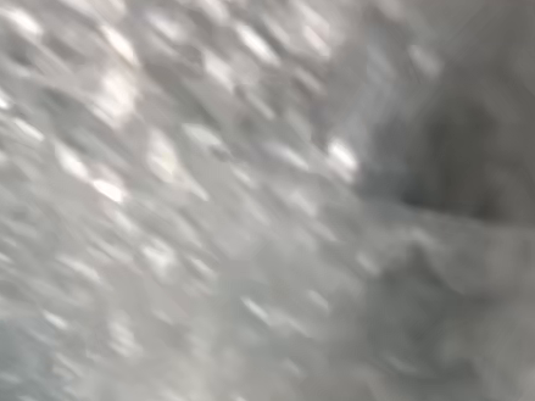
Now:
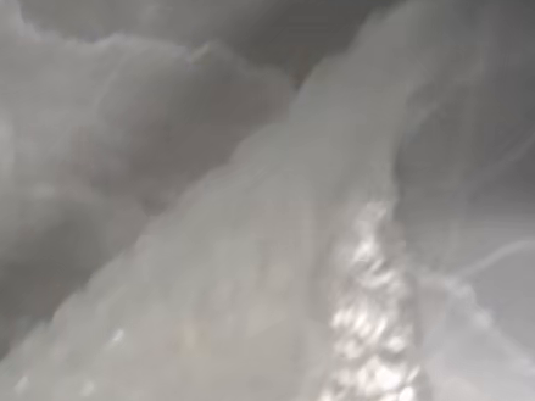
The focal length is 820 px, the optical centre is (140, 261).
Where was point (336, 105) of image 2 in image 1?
out of view
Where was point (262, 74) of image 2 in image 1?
out of view
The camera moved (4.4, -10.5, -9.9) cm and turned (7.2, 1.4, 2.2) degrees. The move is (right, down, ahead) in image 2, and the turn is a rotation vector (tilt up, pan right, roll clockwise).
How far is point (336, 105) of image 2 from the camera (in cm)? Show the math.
In image 1: out of view, so can't triangulate
Depth ≈ 13.3 cm
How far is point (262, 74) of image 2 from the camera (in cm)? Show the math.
In image 1: out of view, so can't triangulate
Depth ≈ 13.5 cm
